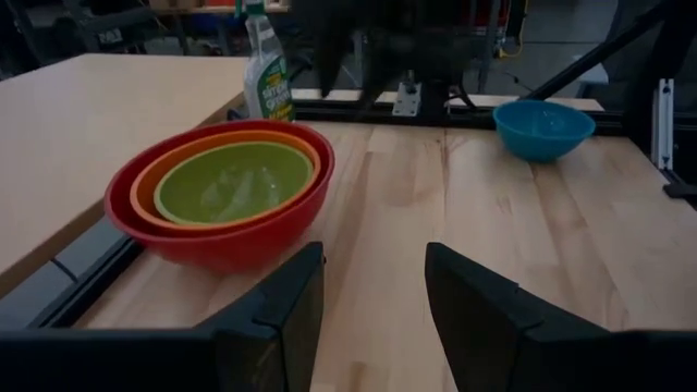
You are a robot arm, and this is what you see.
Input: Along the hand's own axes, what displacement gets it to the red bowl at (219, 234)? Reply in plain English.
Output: Using the gripper's own axes, the move from the fingertips to the red bowl at (219, 234) is 5.4 inches to the left, 3.6 inches down and 8.3 inches forward.
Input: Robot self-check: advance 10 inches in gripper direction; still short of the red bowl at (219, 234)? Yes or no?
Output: no
